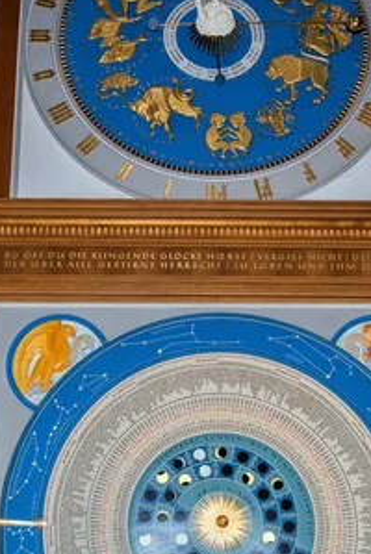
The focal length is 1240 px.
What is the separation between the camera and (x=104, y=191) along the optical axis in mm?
6707

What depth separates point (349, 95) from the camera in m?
6.93

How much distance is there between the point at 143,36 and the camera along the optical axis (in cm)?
710

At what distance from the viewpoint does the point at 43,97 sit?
6.93 meters

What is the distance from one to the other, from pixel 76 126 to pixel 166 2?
0.96 meters

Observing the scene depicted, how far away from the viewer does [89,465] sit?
6.12 metres

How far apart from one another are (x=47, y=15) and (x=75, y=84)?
49cm

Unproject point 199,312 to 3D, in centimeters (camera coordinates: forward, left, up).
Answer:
(645, -7, -18)

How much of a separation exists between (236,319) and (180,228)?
1.86ft

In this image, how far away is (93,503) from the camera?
604cm

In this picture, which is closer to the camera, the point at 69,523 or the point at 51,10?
the point at 69,523

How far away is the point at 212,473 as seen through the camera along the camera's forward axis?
20.1 feet

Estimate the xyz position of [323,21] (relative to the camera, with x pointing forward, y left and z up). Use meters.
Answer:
(7.12, -0.80, 1.47)

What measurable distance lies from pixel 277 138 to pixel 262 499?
79.4 inches

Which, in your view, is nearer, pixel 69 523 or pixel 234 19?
pixel 69 523

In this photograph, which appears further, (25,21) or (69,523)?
(25,21)

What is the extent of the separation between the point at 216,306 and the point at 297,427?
30.6 inches

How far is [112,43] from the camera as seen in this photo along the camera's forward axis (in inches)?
278

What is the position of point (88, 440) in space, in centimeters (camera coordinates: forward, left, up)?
(617, 48, -81)

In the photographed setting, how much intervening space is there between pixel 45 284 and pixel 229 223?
3.32ft

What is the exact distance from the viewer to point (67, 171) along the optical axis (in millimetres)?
6758
